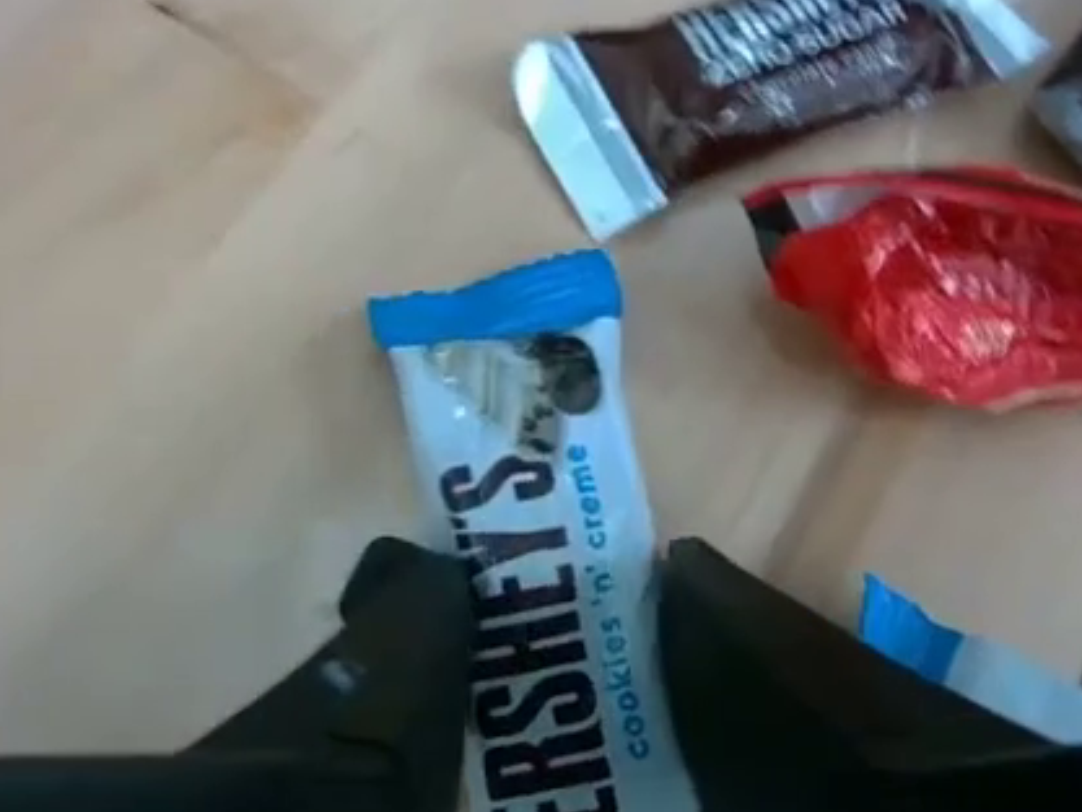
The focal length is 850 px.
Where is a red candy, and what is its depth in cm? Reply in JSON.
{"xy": [1026, 289], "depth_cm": 9.2}
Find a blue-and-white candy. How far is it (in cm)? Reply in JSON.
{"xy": [520, 424], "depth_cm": 9.3}
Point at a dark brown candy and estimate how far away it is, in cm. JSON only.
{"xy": [766, 73], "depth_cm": 11.1}
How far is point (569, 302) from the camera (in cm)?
9.4
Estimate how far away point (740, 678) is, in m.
0.077
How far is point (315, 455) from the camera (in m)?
0.100
